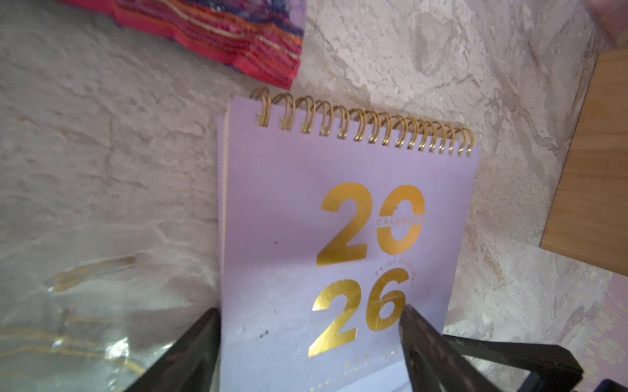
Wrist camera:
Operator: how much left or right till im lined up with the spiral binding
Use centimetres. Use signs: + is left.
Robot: -8.0
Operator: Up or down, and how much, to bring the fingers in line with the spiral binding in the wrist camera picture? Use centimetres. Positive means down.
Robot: -5.7
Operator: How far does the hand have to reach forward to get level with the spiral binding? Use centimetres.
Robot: 7.4
